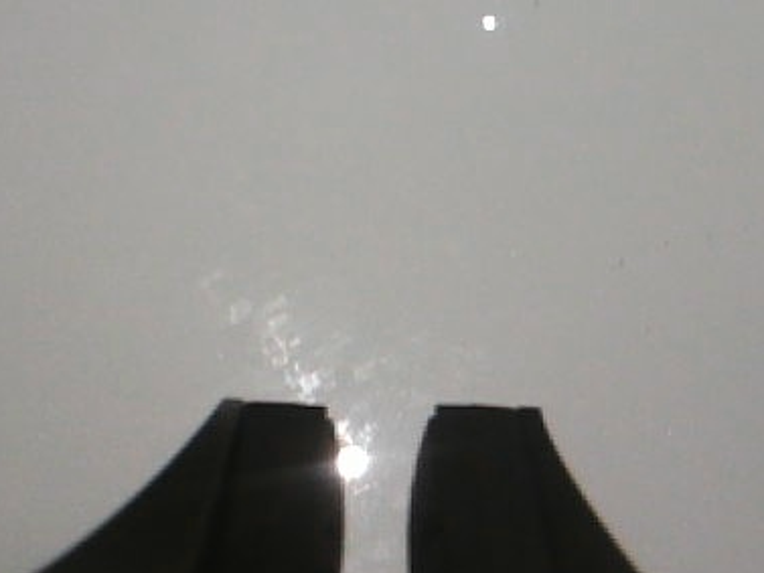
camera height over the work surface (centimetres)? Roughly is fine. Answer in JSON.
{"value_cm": 37}
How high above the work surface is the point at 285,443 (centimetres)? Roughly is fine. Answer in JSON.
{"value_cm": 27}
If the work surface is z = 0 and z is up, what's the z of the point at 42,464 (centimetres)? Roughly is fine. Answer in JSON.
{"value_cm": 0}
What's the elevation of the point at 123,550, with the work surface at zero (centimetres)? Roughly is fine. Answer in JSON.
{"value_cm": 29}
